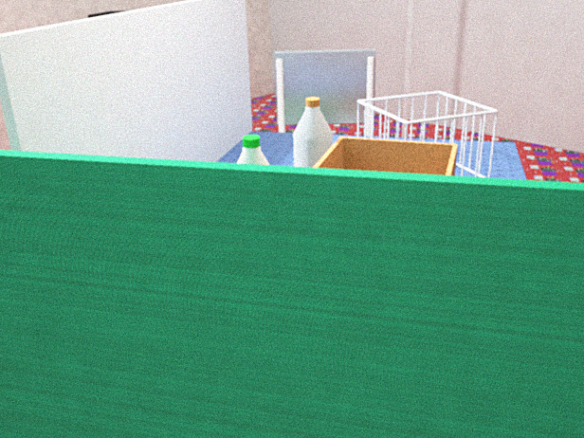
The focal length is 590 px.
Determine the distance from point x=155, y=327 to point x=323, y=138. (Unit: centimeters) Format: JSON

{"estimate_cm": 68}

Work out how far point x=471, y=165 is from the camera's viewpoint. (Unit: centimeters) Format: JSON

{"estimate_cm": 182}

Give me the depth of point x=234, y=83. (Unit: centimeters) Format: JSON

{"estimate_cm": 202}

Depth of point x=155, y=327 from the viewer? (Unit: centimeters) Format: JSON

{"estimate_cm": 74}

